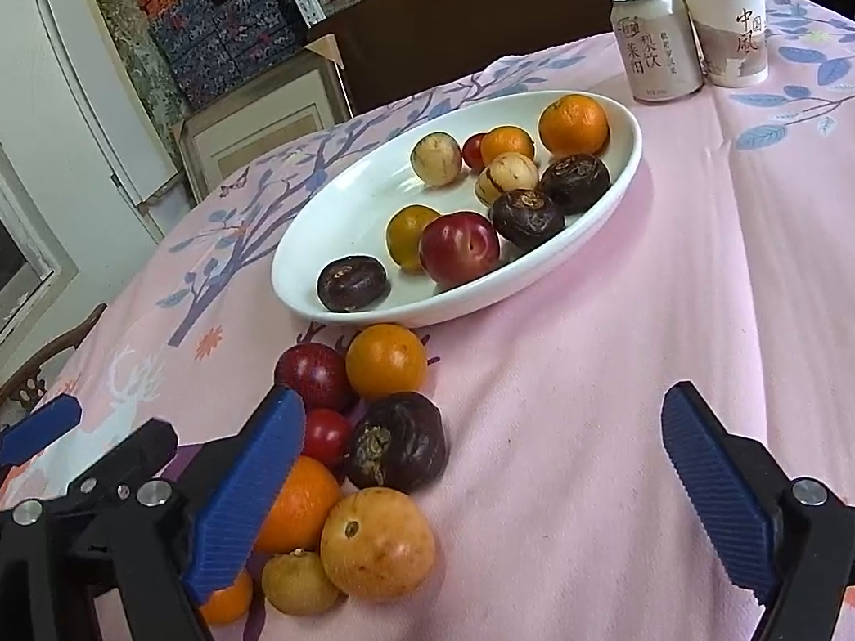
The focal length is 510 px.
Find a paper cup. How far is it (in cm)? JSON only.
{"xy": [725, 3], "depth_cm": 30.7}
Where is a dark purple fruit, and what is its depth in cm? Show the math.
Position in the image: (352, 284)
Edges: (317, 294), (385, 272)
Apparent size = √((385 − 317)² + (294 − 272)²) = 71 px
Real size ≈ 4.1 cm
Depth = focal length × real size / apparent size = 510 × 4.1 / 71 = 29.5 cm
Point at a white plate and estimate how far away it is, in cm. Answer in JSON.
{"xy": [343, 221], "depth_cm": 38.3}
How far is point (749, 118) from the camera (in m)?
0.303
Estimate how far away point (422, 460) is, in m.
0.179
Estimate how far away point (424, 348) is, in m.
0.229
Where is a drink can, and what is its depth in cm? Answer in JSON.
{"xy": [652, 25], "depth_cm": 34.2}
